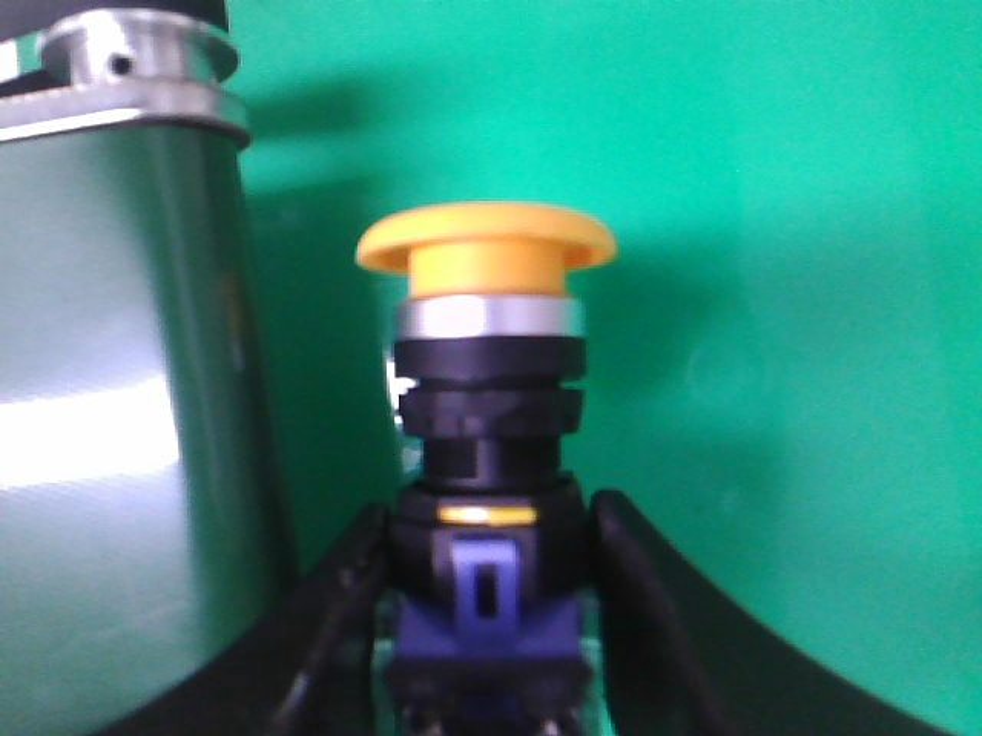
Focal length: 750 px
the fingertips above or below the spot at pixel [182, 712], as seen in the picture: above
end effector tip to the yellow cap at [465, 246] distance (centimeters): 4.8
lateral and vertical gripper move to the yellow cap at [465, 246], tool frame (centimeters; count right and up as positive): (-0.6, 4.7)
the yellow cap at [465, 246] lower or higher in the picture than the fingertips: higher
